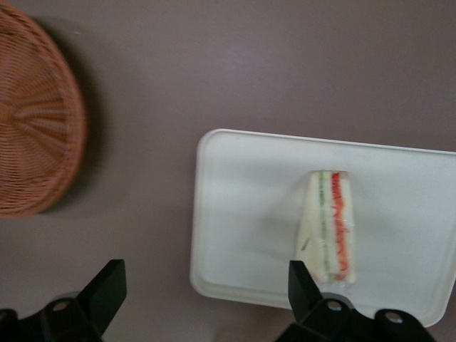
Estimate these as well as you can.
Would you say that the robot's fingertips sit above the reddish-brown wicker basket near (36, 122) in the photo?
No.
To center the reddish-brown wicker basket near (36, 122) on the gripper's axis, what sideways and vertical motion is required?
26.6 centimeters left and 8.8 centimeters up should do it.
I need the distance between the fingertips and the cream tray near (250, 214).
Roughly 24.5 centimeters.
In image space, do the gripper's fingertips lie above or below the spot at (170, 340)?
In the camera image, the gripper's fingertips are above the spot at (170, 340).
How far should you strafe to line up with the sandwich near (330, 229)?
From here, 13.0 centimeters right.
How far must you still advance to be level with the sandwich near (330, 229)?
Looks like 15.0 centimeters.
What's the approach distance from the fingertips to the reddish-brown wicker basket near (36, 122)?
Looks like 25.4 centimeters.
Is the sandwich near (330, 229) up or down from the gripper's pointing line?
To aim directly at the sandwich near (330, 229), the end effector must shift, in its own frame, down.
